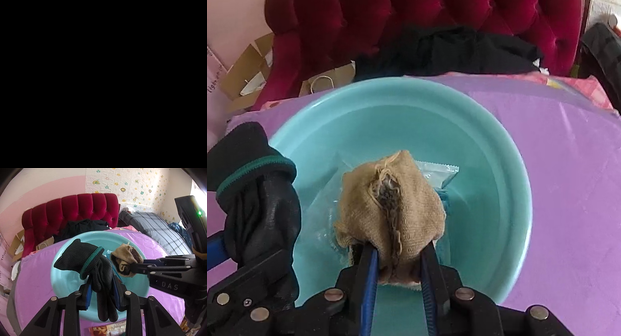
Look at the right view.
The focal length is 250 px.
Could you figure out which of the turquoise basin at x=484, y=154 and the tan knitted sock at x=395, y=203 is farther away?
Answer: turquoise basin
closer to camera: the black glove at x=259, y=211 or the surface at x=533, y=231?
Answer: black glove at x=259, y=211
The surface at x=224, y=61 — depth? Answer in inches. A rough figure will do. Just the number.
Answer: 41
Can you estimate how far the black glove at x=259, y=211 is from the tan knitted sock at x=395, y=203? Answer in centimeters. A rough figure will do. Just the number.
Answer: 7
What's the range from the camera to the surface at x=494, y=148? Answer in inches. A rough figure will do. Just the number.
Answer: 8
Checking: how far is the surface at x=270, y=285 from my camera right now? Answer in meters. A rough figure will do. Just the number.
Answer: 0.10
